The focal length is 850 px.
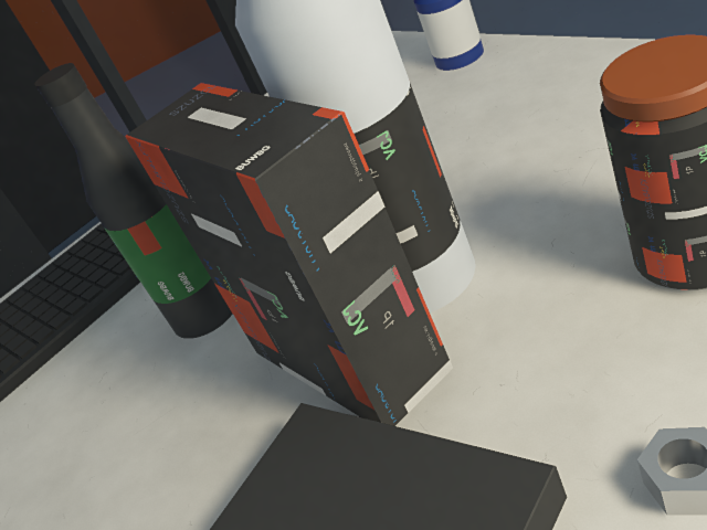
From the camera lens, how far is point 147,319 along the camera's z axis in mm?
742

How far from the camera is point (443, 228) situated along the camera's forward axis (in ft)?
1.921

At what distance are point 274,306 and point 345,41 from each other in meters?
0.168

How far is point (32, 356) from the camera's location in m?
0.737

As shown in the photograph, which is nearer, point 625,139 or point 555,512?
point 555,512

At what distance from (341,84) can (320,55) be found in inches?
0.87

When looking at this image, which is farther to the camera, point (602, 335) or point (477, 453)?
point (602, 335)

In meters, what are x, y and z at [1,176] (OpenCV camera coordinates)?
(-0.958, -0.242, 2.307)

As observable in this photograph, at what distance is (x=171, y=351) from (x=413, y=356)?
246 mm

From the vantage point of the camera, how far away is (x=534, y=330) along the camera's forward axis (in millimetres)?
559

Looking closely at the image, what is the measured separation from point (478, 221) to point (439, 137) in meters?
0.154

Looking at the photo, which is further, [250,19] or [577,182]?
[577,182]

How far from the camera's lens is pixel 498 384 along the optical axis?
53.3cm

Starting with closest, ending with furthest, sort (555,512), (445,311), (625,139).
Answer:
1. (555,512)
2. (625,139)
3. (445,311)

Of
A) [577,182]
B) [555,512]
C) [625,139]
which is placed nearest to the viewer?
[555,512]

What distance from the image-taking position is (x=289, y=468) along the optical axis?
503 millimetres

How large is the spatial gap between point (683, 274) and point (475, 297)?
0.144m

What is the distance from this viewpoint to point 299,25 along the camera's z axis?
482mm

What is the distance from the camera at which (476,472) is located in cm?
45.2

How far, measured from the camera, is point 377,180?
544 mm

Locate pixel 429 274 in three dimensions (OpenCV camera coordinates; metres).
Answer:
(0.053, 0.007, 0.593)

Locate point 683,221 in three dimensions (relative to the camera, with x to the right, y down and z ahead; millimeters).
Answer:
(193, -26, 496)

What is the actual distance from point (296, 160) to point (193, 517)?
0.250 m
